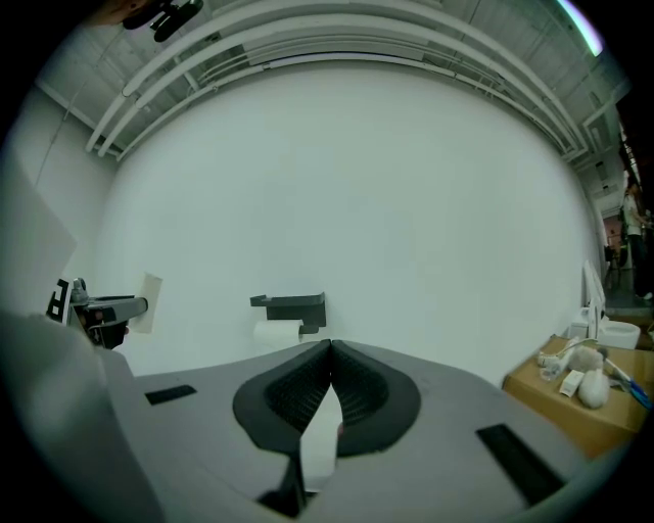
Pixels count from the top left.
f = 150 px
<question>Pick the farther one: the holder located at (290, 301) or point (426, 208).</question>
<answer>Point (426, 208)</answer>
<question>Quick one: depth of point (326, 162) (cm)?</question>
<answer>47.8 cm</answer>
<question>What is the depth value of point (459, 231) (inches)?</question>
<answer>16.9 in</answer>
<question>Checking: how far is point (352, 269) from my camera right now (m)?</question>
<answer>0.427 m</answer>
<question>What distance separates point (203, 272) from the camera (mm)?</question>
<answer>449 mm</answer>
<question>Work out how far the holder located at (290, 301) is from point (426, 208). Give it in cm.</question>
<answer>49.9 cm</answer>
